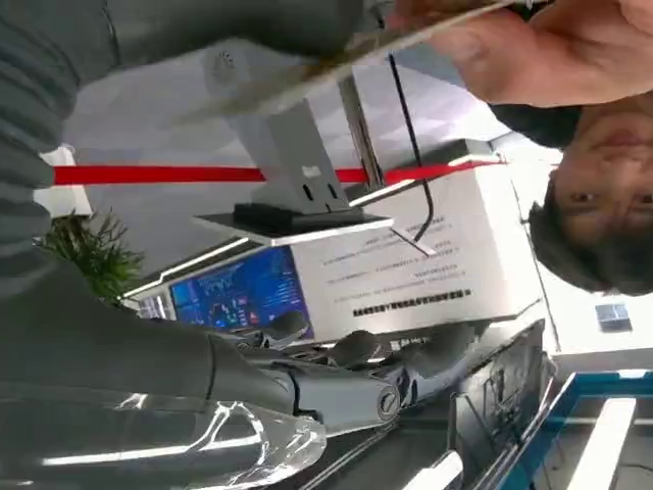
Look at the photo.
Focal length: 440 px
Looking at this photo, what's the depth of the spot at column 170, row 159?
Its depth is about 3.415 metres.
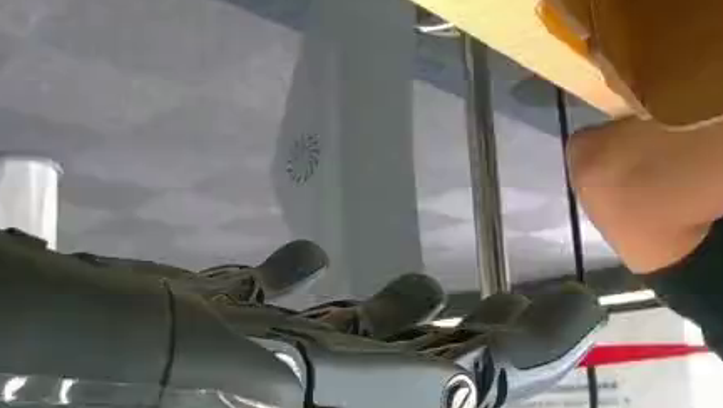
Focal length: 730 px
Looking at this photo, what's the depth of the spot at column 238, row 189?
Its depth is about 3.338 metres.
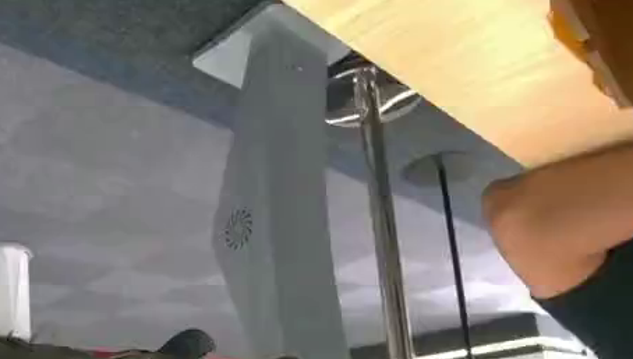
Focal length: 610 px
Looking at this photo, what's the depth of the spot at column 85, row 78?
Its depth is about 1.645 metres.
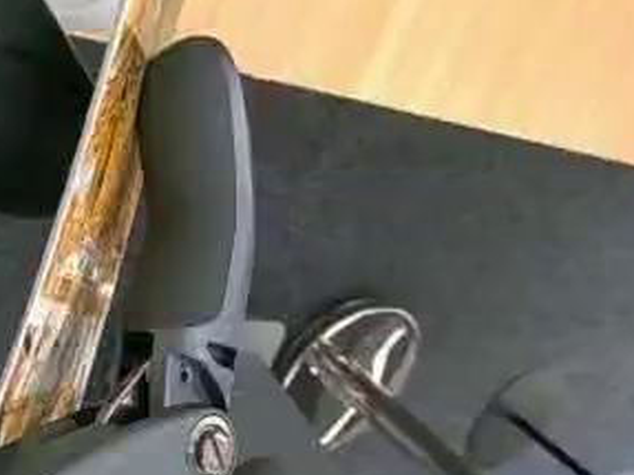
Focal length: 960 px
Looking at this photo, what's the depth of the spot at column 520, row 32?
Its depth is about 0.372 metres.
